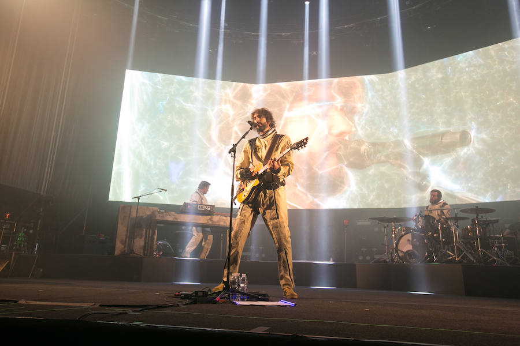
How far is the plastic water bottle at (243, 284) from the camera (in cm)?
387.3
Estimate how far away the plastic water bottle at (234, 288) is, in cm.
367.8
